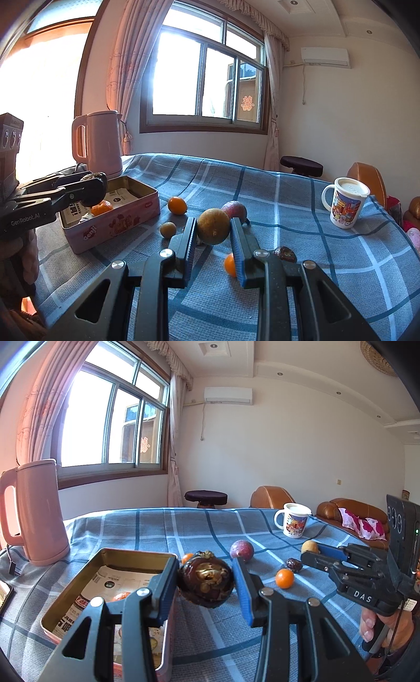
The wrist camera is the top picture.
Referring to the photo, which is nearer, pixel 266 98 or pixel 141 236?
pixel 141 236

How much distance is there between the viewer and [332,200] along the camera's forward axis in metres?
0.335

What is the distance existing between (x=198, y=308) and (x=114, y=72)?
1321 millimetres

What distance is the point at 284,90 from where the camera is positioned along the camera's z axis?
2.176 m

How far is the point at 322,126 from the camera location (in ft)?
6.108

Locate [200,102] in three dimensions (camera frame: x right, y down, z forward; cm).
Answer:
(-11.3, -80.3, 152.1)

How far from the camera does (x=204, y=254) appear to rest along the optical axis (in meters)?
0.222

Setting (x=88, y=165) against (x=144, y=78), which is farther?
(x=144, y=78)

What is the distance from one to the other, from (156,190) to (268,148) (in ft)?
7.701

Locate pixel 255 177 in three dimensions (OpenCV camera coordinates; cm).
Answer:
(12.2, -0.8, 44.3)

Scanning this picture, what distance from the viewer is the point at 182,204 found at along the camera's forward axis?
1.036 ft

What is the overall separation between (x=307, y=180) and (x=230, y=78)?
6.032 feet

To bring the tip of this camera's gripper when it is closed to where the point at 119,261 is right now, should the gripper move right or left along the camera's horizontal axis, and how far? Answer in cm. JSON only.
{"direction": "left", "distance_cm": 5.0}

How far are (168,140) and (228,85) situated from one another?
107.1 centimetres

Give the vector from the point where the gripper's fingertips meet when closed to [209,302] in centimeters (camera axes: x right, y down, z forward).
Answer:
(-0.4, 10.2, 1.6)

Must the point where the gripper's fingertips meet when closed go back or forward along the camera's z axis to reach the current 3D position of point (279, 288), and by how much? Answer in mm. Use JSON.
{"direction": "back", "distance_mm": 77}

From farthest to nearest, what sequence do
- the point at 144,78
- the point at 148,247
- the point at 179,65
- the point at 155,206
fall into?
1. the point at 179,65
2. the point at 144,78
3. the point at 155,206
4. the point at 148,247

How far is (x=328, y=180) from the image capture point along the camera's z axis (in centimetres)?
194.0

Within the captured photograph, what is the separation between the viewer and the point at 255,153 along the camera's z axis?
2274 mm

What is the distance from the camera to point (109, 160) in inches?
18.37

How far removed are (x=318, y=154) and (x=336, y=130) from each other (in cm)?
47.4

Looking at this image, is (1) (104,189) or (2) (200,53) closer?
(1) (104,189)

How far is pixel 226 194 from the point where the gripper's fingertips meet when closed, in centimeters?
29.1

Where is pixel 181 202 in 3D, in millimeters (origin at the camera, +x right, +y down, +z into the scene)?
(-60, 43, 316)

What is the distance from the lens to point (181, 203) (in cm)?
31.5

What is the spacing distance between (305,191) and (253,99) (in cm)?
217.7

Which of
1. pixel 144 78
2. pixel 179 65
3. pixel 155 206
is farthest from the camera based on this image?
pixel 179 65
